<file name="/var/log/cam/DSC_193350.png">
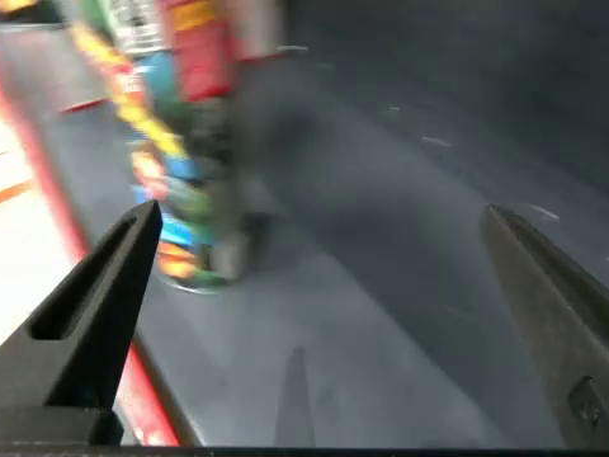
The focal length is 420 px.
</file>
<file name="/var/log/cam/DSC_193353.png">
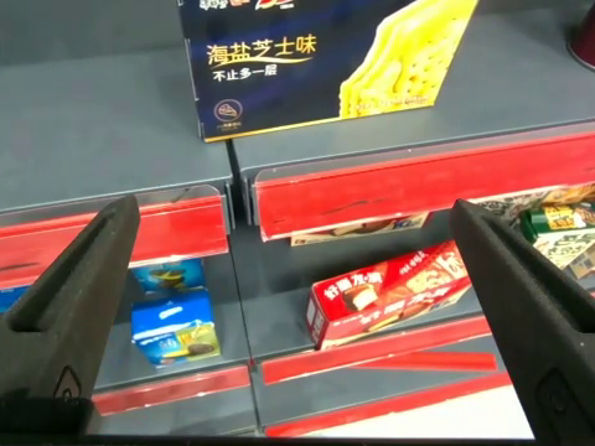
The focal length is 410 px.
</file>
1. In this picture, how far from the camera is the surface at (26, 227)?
208 mm
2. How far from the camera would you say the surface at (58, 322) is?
74 mm
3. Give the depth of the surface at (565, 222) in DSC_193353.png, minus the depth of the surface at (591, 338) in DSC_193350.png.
453 mm
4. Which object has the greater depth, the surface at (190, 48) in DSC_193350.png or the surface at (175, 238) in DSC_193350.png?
the surface at (175, 238) in DSC_193350.png
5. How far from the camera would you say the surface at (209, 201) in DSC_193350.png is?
238 mm
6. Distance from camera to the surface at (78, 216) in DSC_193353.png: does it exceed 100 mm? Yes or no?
yes
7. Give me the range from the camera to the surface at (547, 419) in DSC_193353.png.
84 mm
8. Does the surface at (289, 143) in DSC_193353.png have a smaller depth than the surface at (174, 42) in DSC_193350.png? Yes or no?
no
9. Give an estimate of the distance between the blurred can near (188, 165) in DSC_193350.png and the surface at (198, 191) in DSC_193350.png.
18 mm
